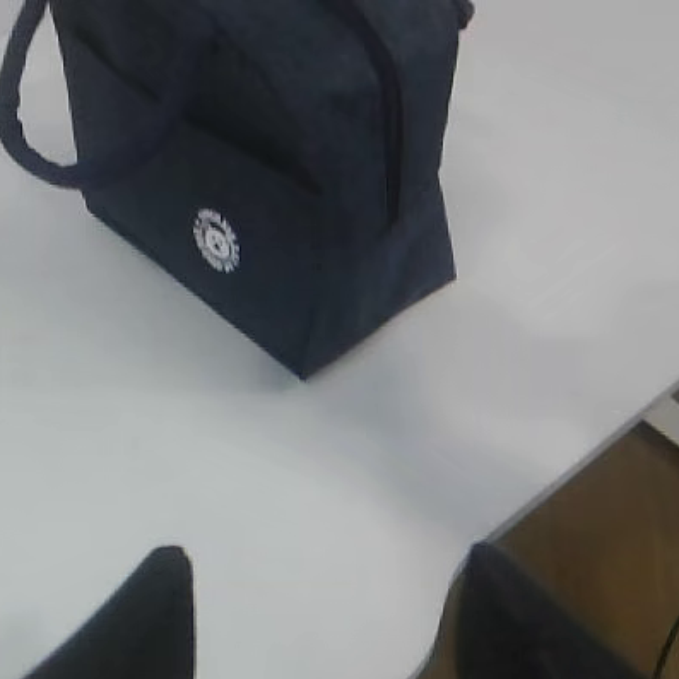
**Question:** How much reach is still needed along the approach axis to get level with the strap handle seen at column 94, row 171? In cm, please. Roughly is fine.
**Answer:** Estimated 30 cm.

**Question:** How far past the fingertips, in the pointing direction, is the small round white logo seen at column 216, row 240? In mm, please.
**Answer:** Approx. 338 mm.

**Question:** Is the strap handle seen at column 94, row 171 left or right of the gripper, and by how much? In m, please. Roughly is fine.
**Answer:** Should be 0.10 m left.

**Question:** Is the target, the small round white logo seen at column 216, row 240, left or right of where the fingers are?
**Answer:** That's left.

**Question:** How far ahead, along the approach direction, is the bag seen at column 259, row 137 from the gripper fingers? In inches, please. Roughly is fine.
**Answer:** 11 in forward.

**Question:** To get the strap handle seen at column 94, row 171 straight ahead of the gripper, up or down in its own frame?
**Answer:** It's up.

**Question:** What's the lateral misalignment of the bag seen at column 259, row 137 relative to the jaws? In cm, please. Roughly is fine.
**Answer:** That's 3 cm left.

